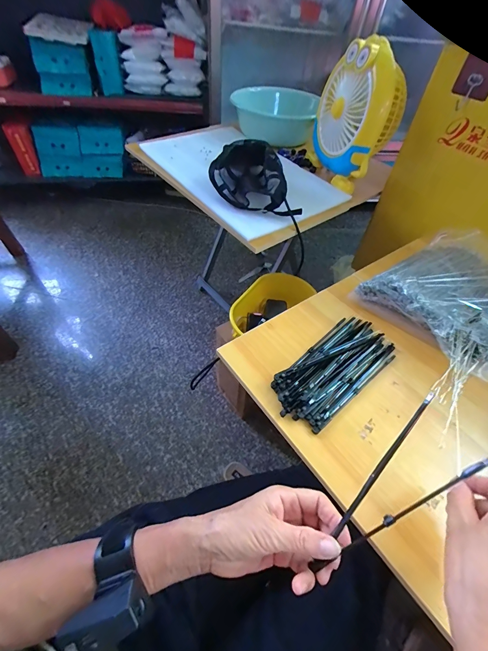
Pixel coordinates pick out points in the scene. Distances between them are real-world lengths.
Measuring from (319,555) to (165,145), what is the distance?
0.936m

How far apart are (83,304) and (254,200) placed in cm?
83.3

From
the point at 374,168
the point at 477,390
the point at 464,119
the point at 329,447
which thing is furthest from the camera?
the point at 374,168

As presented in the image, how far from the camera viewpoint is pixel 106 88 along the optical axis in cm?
130.8

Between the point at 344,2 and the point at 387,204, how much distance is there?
1.163m

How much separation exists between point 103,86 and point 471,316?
166.2 centimetres

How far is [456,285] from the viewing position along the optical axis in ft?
1.464

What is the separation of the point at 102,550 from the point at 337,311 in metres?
0.420

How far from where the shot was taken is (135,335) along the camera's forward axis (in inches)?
41.96

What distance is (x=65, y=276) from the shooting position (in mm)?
1211

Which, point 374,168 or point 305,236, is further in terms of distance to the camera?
point 305,236

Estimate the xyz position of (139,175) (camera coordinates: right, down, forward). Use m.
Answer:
(-0.531, -0.760, 1.480)

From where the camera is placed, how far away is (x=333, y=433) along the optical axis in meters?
0.349

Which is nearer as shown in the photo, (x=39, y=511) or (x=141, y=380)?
(x=39, y=511)

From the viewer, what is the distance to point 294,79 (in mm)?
1461

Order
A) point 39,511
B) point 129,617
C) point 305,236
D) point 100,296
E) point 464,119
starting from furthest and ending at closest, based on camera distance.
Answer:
point 305,236, point 100,296, point 39,511, point 464,119, point 129,617

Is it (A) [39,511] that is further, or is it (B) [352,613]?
(A) [39,511]

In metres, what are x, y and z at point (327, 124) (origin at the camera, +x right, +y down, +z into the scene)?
(0.206, -0.495, 0.722)

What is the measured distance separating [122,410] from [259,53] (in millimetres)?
1526

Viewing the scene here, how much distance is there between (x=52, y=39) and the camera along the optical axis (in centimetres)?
105.5

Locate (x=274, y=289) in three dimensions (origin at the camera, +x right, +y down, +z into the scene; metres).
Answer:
(0.079, -0.096, 0.768)

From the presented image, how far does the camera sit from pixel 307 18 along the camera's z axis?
1178 mm

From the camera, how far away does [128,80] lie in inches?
48.03
